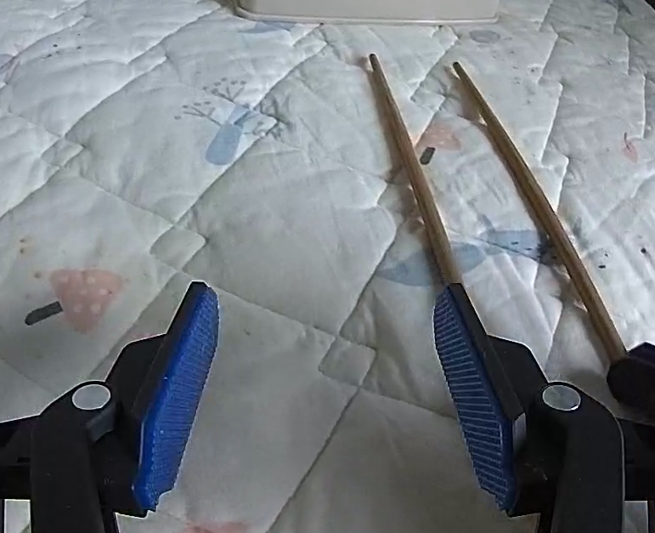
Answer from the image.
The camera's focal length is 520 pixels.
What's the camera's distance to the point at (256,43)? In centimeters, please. It's roughly 27.8 centimeters from the lens.
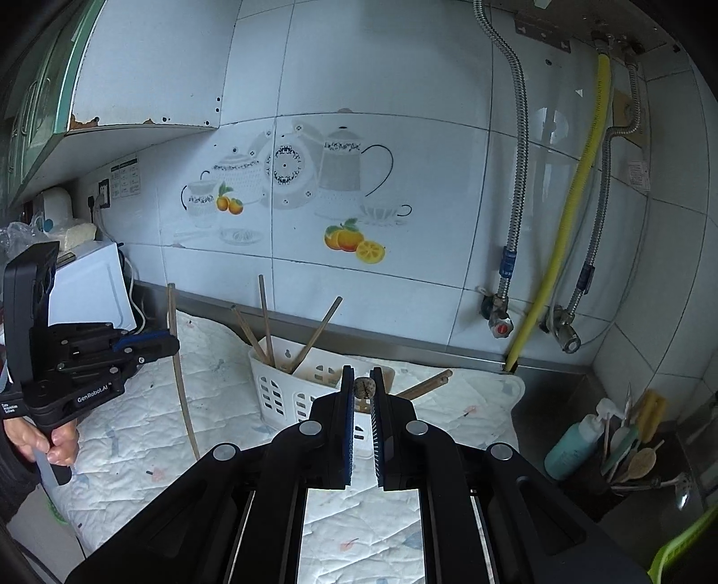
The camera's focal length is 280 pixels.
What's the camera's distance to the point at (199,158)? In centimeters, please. It's roughly 41.8 centimeters from the lens.
